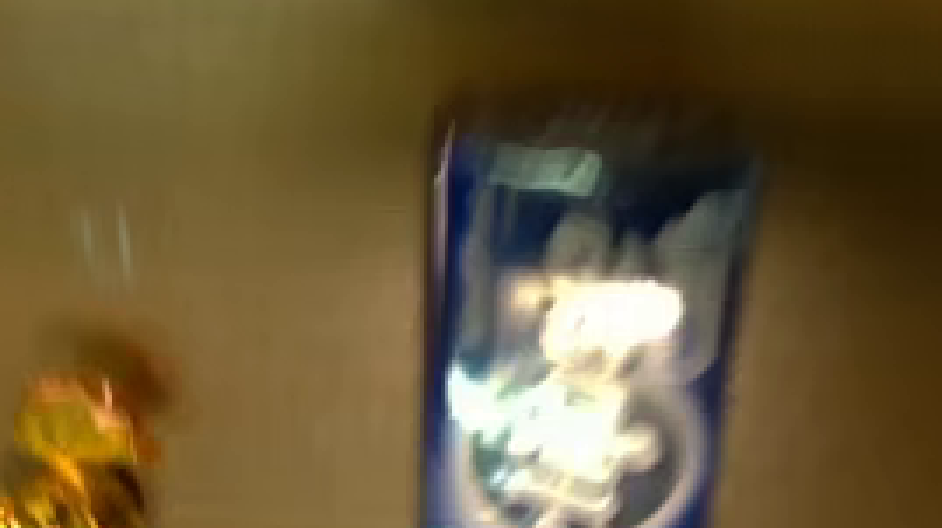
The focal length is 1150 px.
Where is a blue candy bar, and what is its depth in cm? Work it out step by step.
Position in the image: (590, 389)
Edges: (426, 373), (726, 398)
Size in pixels = √((726 − 426)² + (398 − 373)²) = 301 px
Physical size ≈ 3.6 cm
Distance = focal length × physical size / size in pixels = 1150 × 3.6 / 301 = 13.8 cm
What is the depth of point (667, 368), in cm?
13.7
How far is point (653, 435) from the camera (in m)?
0.140
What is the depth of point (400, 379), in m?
0.167
